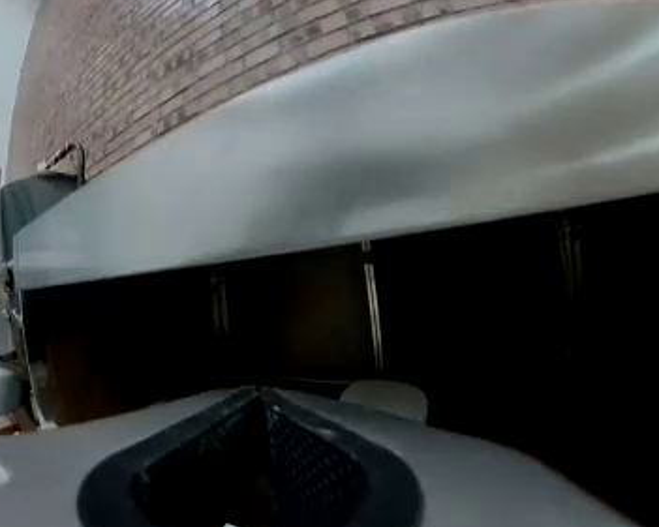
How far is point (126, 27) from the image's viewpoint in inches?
34.07

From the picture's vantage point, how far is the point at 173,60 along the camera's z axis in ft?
2.528

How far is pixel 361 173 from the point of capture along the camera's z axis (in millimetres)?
106

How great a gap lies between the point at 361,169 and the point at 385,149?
0.012 metres

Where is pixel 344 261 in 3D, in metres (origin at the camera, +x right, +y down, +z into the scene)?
(0.029, -0.003, 0.553)

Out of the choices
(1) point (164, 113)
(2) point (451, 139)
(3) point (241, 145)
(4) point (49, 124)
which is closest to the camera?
(2) point (451, 139)

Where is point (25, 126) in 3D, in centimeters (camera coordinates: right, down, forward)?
(-251.5, -117.5, 138.0)

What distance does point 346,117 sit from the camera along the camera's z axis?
4.14 inches

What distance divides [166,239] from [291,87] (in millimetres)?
102

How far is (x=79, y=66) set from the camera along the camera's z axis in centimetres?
102.4

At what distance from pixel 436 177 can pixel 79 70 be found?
2018mm

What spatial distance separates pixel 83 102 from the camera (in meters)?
0.994

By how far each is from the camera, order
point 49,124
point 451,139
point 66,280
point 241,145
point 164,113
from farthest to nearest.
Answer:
1. point 49,124
2. point 164,113
3. point 66,280
4. point 241,145
5. point 451,139

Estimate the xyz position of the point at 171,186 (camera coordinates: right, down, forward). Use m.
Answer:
(-0.084, -0.042, 0.134)

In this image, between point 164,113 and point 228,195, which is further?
point 164,113

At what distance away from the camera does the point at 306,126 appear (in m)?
0.110

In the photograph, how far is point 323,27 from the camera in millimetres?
607

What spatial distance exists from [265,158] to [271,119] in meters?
0.018

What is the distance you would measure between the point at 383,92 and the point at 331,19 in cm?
75.2

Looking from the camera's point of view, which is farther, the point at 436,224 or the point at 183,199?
the point at 183,199

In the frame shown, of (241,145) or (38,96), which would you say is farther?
(38,96)

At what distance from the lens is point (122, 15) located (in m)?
0.878

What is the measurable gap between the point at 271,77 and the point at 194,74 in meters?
0.319
